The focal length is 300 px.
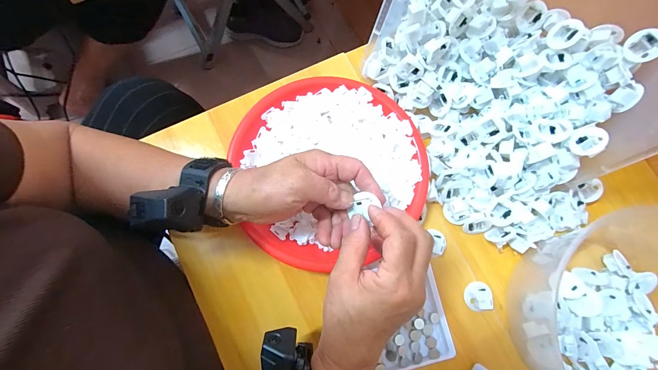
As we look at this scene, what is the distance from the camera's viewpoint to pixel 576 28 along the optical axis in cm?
32.9

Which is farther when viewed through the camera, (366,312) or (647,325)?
(647,325)

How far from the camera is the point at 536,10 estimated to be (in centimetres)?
34.5

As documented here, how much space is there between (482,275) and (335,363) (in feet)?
0.71

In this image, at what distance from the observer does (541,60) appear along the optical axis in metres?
0.34

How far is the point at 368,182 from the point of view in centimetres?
27.7

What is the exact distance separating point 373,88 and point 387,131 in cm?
5.8

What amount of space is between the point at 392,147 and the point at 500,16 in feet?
0.67

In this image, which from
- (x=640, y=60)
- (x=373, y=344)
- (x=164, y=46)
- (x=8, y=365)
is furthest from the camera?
(x=164, y=46)

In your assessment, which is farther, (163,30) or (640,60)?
(163,30)

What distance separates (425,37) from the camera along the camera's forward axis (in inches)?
13.72

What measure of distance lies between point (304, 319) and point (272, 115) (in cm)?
24.4

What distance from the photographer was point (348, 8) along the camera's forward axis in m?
1.03

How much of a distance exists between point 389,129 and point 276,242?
0.19m

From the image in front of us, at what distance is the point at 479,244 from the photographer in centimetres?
36.3

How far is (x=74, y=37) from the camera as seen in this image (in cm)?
62.3

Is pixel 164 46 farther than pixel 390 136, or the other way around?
pixel 164 46

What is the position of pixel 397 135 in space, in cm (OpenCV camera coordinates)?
(8.3, -6.0, 36.2)

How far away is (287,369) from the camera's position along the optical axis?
0.840 feet

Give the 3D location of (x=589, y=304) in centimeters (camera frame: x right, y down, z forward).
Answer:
(29.4, 13.5, 33.6)

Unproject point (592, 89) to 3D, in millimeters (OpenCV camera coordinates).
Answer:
(292, -106, 330)

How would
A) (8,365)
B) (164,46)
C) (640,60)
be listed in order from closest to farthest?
(8,365), (640,60), (164,46)
